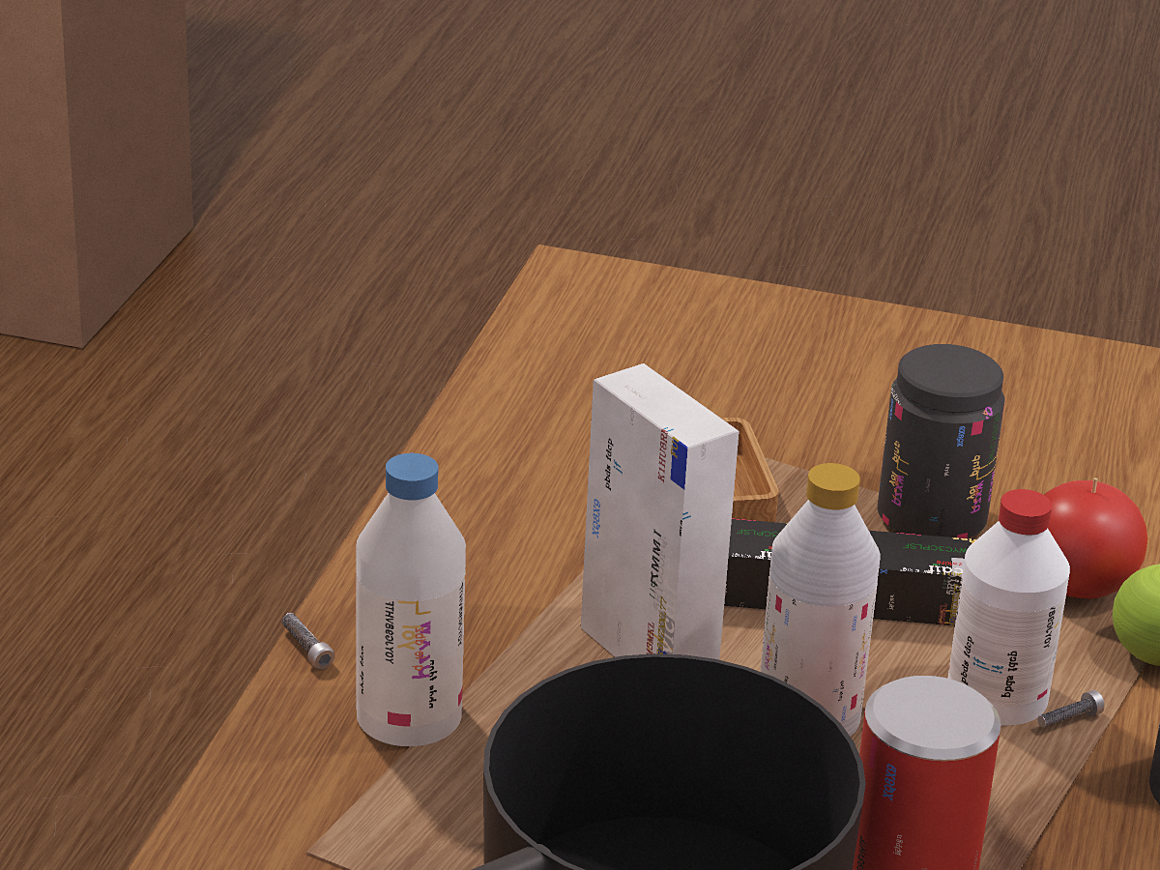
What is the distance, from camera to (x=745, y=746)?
1.498 meters

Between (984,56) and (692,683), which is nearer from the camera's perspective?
(692,683)

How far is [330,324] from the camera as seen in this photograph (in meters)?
3.637

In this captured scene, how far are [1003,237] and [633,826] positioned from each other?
2.544 metres

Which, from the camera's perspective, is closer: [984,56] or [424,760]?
[424,760]

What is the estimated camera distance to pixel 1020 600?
1584mm

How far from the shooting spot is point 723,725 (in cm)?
149.7

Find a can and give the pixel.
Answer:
(926,775)

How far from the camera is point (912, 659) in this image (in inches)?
66.38

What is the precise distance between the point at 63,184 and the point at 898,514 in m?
1.887

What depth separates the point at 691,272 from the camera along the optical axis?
2126mm

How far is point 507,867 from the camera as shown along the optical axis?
1.319 meters

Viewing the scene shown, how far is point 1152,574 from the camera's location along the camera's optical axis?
167.4cm

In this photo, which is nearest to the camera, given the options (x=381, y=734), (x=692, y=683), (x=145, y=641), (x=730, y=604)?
(x=692, y=683)

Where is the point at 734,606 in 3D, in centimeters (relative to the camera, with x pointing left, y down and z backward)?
(-10.0, 11.1, -172.8)

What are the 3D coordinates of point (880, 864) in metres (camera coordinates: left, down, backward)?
(-0.166, 0.237, -1.477)

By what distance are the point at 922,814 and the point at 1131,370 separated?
0.667m

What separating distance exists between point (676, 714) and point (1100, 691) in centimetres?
31.6
